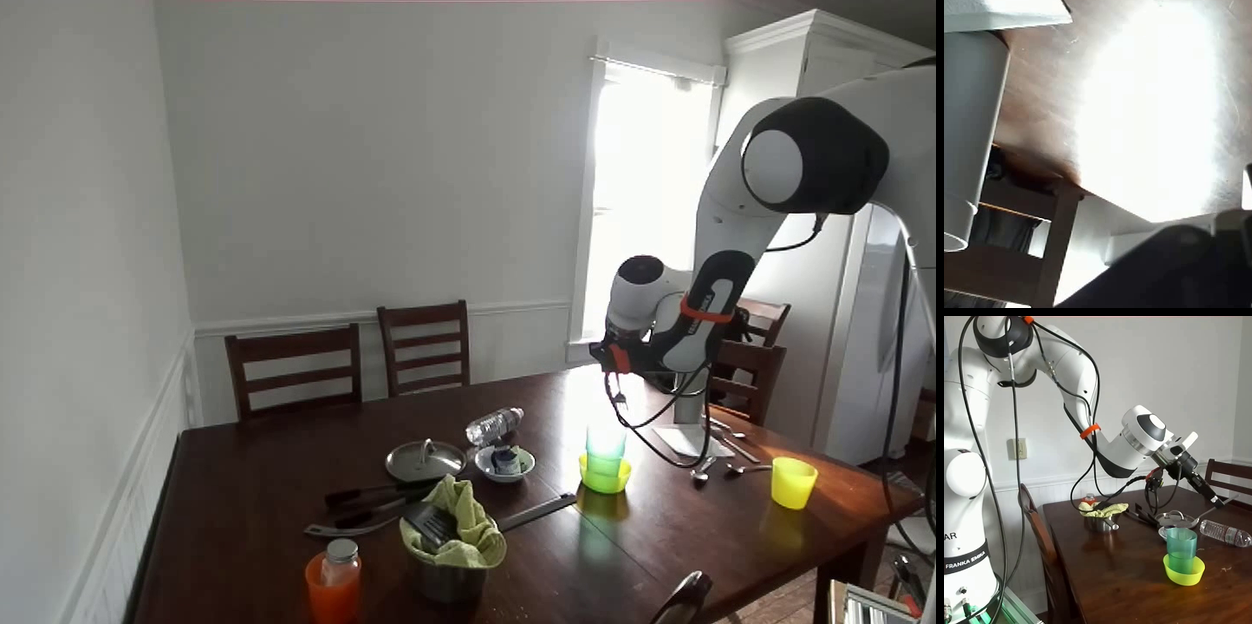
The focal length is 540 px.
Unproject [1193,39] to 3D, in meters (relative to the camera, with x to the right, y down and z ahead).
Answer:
(0.092, -0.110, 0.507)

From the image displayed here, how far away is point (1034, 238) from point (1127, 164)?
35.1cm

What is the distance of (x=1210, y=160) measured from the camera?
0.756 m

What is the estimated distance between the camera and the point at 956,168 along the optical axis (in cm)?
50.0

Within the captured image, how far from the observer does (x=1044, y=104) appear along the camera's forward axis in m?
0.684

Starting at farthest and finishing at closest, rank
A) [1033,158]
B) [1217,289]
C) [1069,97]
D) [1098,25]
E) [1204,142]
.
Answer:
[1033,158] → [1204,142] → [1069,97] → [1098,25] → [1217,289]

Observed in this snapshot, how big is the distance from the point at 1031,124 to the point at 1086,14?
26.8 cm

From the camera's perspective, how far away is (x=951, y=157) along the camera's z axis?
50.1cm

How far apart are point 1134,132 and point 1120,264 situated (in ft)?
1.991

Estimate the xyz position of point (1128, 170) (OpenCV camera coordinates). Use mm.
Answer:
(49, 25, 836)

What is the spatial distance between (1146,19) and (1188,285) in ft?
1.345

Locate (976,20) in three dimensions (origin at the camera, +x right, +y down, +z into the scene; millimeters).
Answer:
(-113, -128, 536)

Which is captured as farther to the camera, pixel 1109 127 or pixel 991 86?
pixel 1109 127

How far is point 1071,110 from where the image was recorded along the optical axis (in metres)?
0.684

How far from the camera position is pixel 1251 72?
540mm

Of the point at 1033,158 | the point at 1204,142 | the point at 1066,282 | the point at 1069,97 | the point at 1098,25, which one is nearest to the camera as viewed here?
the point at 1098,25

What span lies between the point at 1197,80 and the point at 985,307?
4.540 feet

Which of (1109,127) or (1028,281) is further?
(1028,281)

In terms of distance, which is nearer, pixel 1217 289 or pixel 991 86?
pixel 1217 289

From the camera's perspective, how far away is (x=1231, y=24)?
476 mm

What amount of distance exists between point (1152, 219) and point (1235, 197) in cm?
21.6

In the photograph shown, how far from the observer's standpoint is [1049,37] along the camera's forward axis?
0.549 m

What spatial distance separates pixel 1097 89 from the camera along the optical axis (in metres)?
0.627
